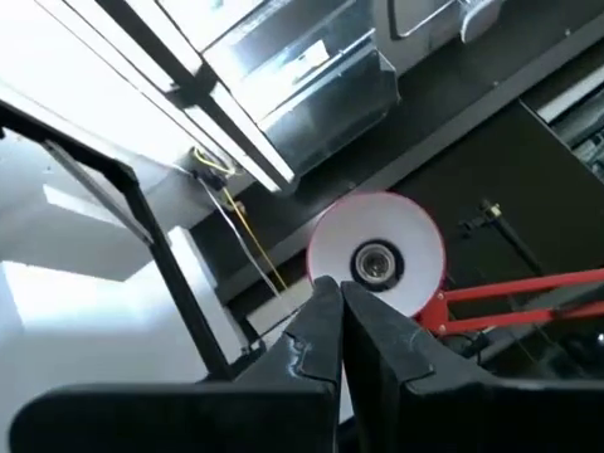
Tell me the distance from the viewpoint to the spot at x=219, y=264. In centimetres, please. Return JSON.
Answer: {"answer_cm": 424.7}
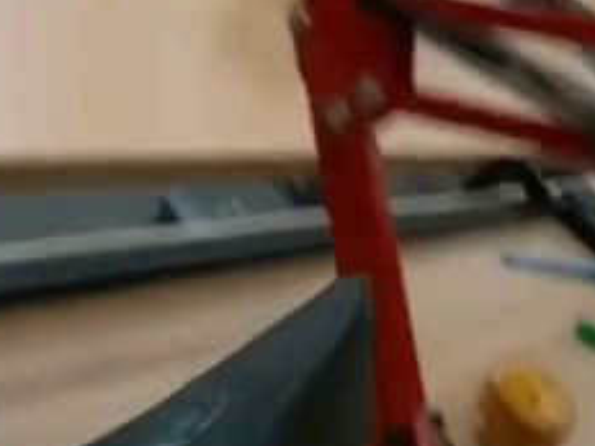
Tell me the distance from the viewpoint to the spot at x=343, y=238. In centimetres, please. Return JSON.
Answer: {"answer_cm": 28.2}
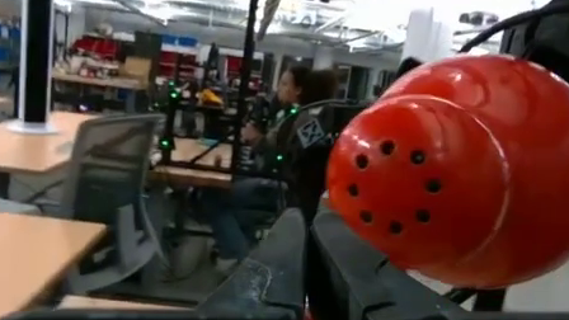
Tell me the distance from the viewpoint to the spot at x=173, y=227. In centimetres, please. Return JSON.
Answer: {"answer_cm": 309.3}
